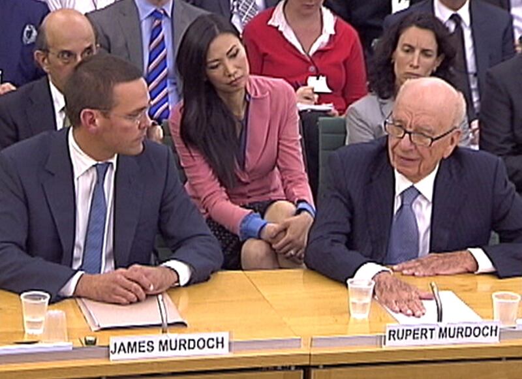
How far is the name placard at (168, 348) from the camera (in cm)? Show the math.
Edges: (108, 348), (229, 342)
Physical size ≈ 28.2 cm
Size in pixels = √((229 − 108)² + (348 − 342)²) = 121 px
Focal length ≈ 2110 px
Depth = focal length × physical size / size in pixels = 2110 × 28.2 / 121 = 491.8 cm
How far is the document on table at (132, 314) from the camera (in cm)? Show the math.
Edges: (83, 314), (177, 308)
Physical size ≈ 24.2 cm
Size in pixels = √((177 − 83)² + (314 − 308)²) = 94 px
Depth = focal length × physical size / size in pixels = 2110 × 24.2 / 94 = 543.2 cm
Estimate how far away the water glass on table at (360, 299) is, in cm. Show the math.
Edges: (361, 278), (357, 319)
Physical size ≈ 10.6 cm
Size in pixels = √((361 − 357)² + (319 − 278)²) = 41 px
Depth = focal length × physical size / size in pixels = 2110 × 10.6 / 41 = 545.5 cm
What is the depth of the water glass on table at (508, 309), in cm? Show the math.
Edges: (506, 291), (506, 327)
Physical size ≈ 9.2 cm
Size in pixels = 327 − 291 = 36 px
Depth = focal length × physical size / size in pixels = 2110 × 9.2 / 36 = 539.2 cm
